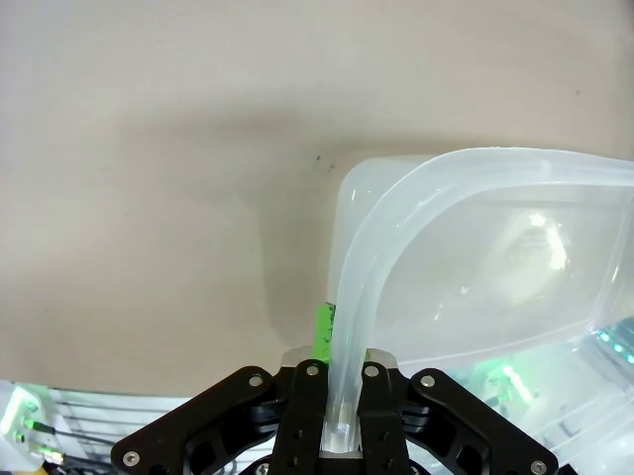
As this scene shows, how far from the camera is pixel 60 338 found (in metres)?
0.195

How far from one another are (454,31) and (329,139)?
0.308 ft

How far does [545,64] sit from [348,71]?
0.434 feet

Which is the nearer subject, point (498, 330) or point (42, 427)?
point (498, 330)

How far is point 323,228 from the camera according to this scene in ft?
0.639

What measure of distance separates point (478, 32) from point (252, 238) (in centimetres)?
17.4

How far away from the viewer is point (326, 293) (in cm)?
21.0

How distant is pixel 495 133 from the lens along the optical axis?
0.188 meters

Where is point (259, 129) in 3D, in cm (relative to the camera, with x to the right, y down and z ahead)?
(-2.8, -5.6, 16.9)

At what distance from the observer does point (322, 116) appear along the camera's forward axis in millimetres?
172

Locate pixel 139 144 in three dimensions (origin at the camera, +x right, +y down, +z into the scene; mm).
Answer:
(-90, -49, 162)

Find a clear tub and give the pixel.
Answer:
(456, 167)

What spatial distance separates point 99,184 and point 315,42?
133 millimetres

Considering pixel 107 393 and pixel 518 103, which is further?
pixel 107 393

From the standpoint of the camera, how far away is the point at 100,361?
206mm

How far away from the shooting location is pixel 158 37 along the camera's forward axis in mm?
143

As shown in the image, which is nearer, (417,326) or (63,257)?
(63,257)

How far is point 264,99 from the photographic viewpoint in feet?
0.539
